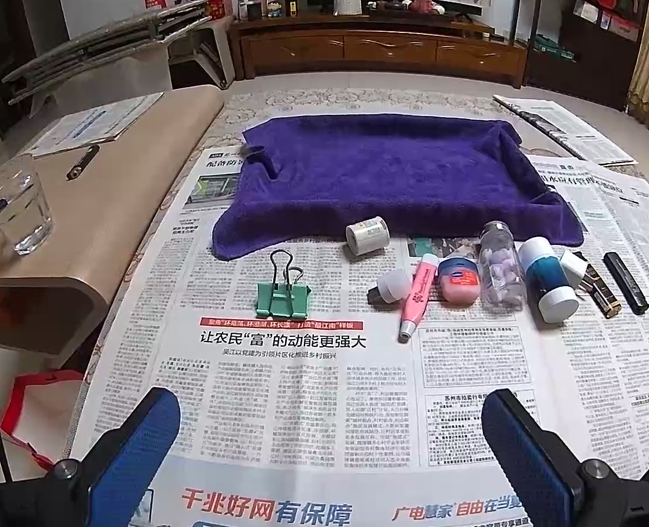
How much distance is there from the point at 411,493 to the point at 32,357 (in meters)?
0.543

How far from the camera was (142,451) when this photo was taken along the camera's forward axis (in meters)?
0.078

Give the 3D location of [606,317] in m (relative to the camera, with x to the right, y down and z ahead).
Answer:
(0.274, 0.047, 0.271)

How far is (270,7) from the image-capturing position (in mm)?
1803

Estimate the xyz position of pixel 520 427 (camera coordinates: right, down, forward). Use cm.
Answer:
(5.2, 4.2, 7.8)

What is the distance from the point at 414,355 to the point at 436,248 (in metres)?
0.121

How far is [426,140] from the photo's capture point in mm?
481

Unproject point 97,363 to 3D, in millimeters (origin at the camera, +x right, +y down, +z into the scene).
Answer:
(-200, 84, 265)

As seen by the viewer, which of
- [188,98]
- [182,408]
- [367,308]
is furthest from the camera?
[188,98]

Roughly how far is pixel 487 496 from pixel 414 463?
5.7 cm

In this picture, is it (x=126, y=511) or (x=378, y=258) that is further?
(x=378, y=258)

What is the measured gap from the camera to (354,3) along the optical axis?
1.727 metres

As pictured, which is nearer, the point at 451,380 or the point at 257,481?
the point at 257,481

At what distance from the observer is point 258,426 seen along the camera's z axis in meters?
0.229

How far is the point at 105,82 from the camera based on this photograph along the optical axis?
1.197 meters

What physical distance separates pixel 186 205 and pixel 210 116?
0.247 metres

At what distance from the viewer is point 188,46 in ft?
5.877

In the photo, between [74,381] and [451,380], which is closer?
[451,380]

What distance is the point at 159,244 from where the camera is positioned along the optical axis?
365 mm

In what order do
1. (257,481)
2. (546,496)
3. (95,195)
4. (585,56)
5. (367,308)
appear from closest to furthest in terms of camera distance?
(546,496) < (257,481) < (367,308) < (95,195) < (585,56)

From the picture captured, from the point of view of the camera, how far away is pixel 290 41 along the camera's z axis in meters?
1.870

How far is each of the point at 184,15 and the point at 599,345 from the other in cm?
178.4

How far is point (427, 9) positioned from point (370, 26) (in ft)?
1.190
